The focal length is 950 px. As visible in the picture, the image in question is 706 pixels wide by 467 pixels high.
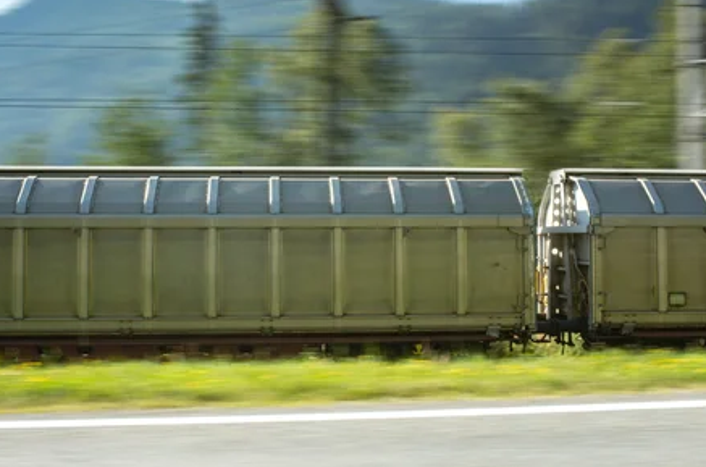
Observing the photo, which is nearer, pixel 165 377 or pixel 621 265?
pixel 165 377

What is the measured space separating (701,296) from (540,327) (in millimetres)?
2844

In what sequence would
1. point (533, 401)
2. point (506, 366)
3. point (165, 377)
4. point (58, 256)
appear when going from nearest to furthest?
point (533, 401) < point (165, 377) < point (506, 366) < point (58, 256)

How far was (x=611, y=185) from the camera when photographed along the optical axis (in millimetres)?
16545

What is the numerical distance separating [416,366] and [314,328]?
4796 mm

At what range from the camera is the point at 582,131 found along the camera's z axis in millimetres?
44807

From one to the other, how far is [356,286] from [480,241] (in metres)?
2.19

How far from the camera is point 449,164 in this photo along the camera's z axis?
5238cm

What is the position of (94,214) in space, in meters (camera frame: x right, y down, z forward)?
(-4.15, -0.31, 15.11)

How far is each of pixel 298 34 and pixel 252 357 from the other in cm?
3262

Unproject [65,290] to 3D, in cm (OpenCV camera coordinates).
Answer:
(-461, 91, 1511)

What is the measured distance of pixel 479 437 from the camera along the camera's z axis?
19.5 feet

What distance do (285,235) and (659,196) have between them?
259 inches

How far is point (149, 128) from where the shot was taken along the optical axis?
171ft

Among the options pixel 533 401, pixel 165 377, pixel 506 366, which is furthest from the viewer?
pixel 506 366

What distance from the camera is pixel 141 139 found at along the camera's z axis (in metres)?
51.9

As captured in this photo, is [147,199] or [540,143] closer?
[147,199]

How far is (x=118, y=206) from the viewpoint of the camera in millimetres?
15227

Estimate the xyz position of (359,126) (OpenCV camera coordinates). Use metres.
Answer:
(0.31, -5.20, 46.12)

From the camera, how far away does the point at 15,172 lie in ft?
51.0

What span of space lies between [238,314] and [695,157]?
11110 mm

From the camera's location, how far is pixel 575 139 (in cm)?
4494

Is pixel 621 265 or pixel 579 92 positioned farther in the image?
pixel 579 92
